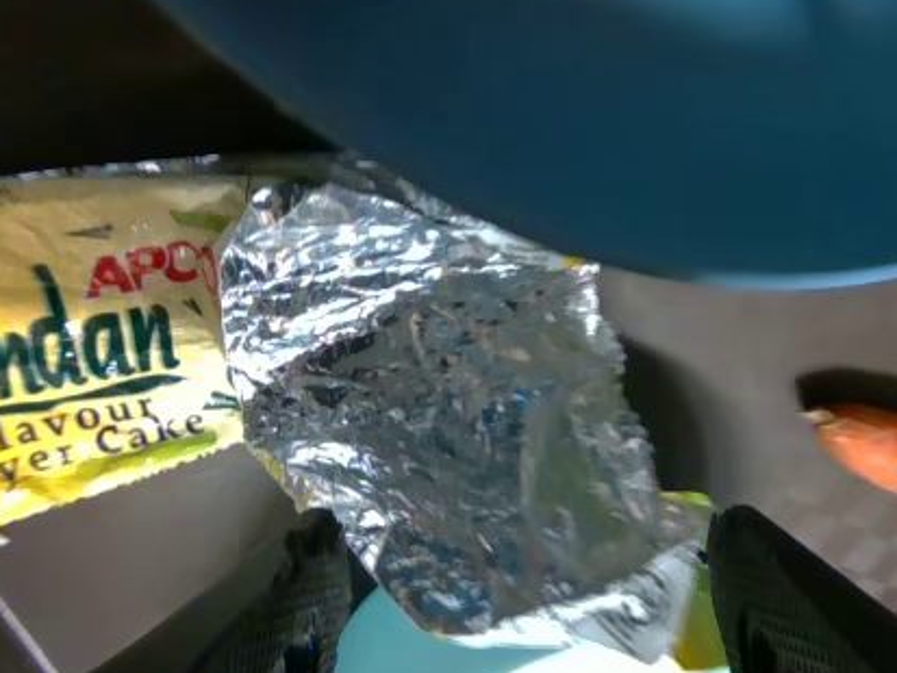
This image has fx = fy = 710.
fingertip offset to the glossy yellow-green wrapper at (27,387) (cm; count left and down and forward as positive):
[7, -1, 2]
